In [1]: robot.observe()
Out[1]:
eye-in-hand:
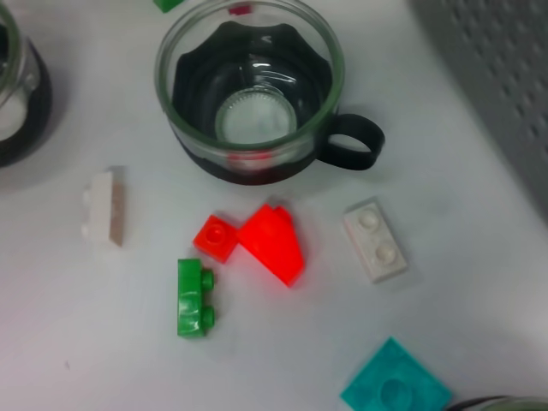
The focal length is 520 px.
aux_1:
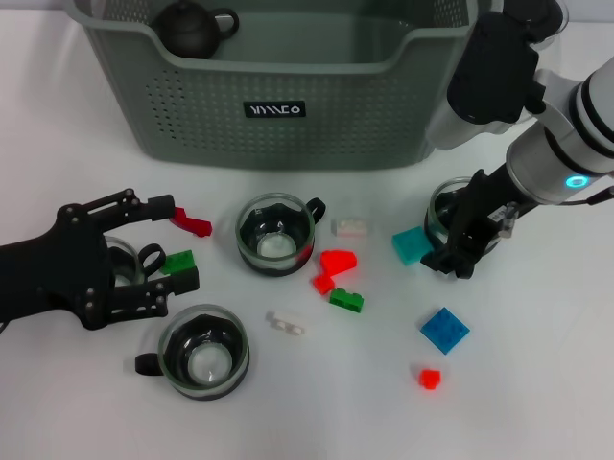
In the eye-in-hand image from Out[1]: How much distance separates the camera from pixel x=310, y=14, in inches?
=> 9.3in.
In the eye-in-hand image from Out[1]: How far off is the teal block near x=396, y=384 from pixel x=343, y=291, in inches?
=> 1.7in.
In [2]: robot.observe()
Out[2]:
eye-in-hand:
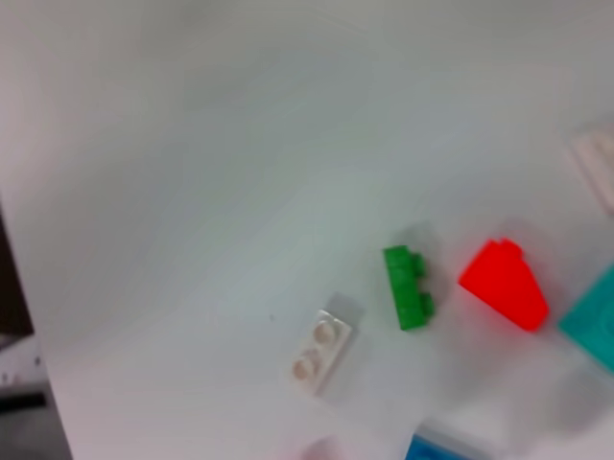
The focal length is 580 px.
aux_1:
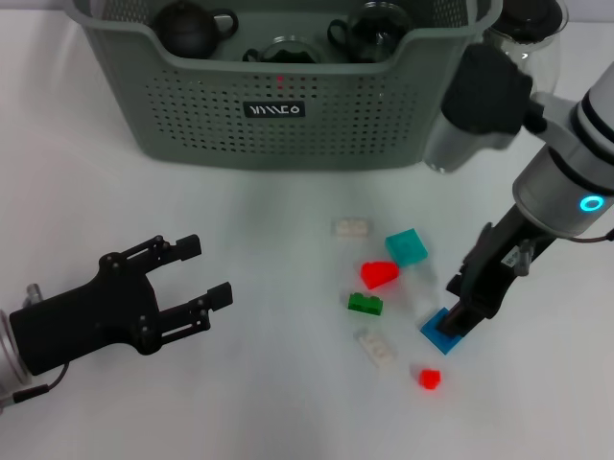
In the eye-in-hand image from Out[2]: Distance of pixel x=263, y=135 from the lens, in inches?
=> 10.3in.
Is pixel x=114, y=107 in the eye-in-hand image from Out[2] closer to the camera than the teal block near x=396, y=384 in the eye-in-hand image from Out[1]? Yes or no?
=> No.
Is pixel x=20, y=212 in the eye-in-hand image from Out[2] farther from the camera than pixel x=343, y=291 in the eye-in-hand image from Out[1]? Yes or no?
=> Yes.
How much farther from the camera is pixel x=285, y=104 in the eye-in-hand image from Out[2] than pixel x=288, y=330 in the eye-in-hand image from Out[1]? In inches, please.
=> 1.4in.
